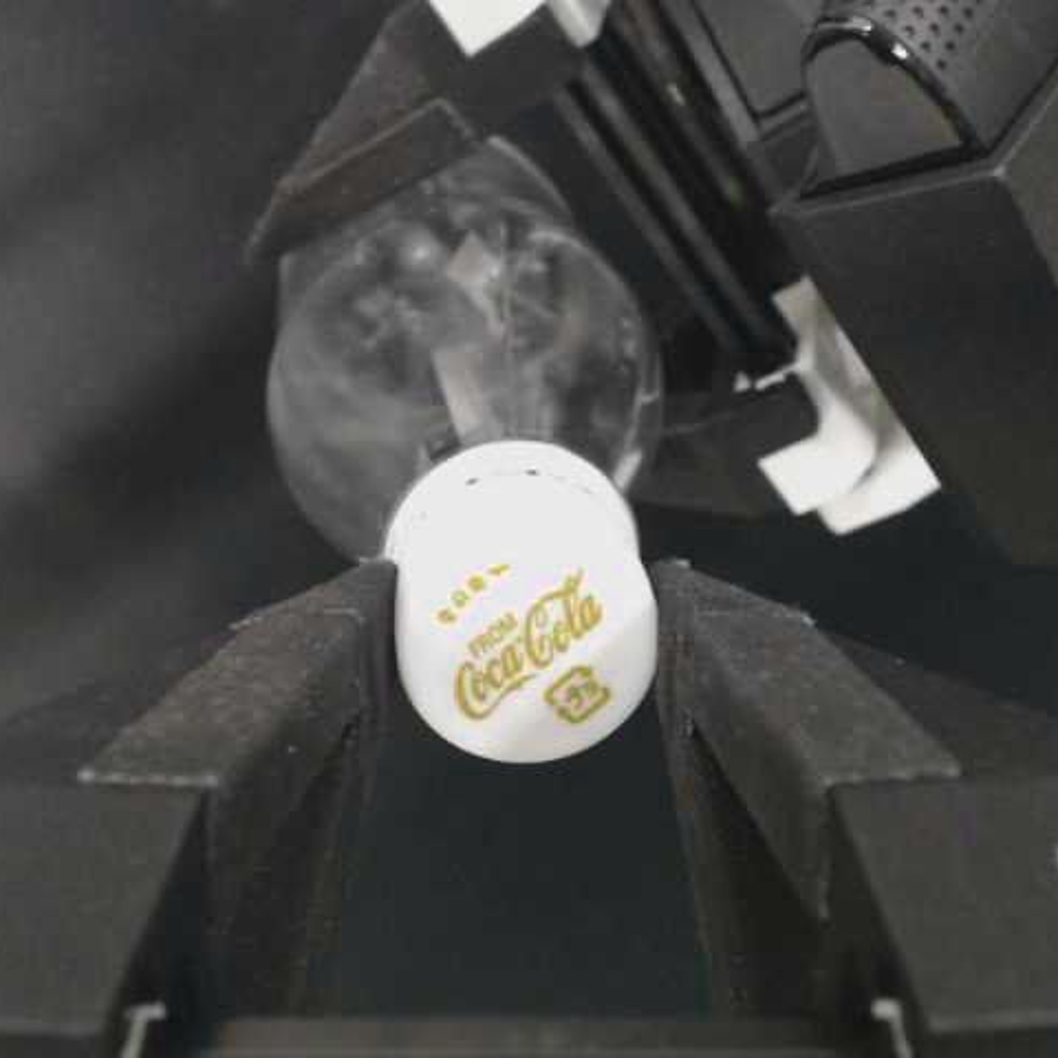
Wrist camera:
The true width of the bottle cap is 27 millimeters.
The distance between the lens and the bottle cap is 154 millimeters.
